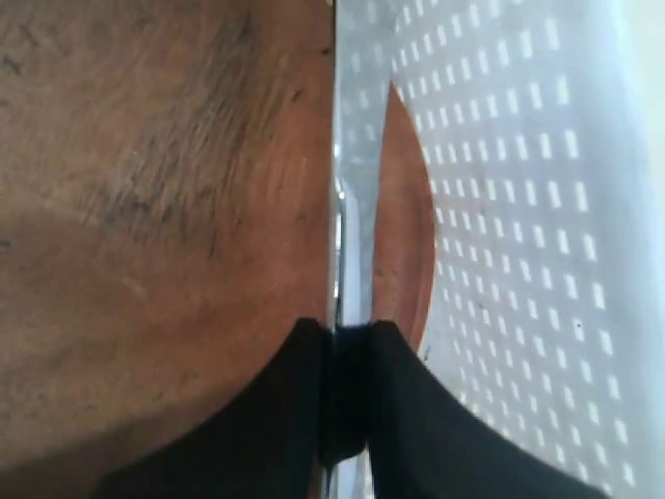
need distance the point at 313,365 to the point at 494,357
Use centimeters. 8.4
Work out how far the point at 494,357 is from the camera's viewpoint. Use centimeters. 15.7
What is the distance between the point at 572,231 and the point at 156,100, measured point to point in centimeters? 9.8
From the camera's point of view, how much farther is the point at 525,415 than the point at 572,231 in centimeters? 4.2
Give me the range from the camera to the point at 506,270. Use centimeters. 13.5
